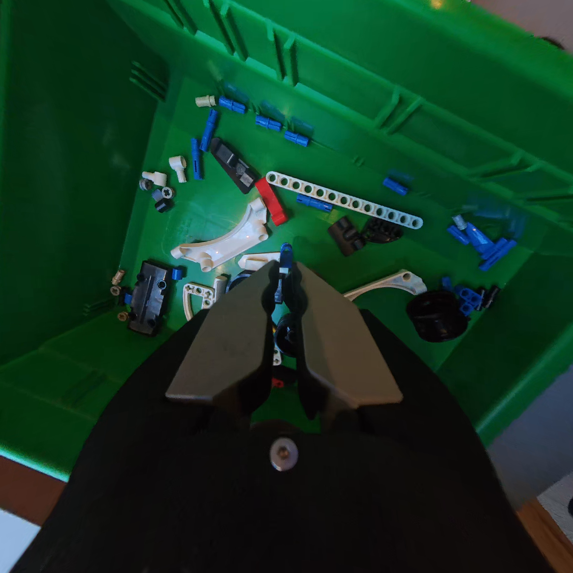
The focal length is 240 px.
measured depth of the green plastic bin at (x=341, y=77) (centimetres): 8.6
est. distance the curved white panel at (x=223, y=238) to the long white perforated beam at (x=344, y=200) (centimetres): 8.7
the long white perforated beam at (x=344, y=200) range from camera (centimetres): 15.8
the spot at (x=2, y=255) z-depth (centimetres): 11.5
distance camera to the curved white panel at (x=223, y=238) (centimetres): 17.0
